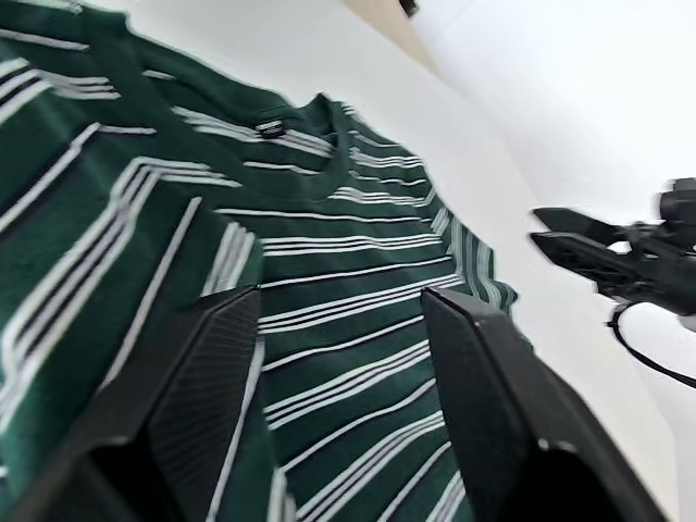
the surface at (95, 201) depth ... 10.5 cm.
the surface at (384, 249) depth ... 23.0 cm.
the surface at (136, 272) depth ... 10.9 cm.
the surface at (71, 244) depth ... 9.5 cm.
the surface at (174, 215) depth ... 12.9 cm.
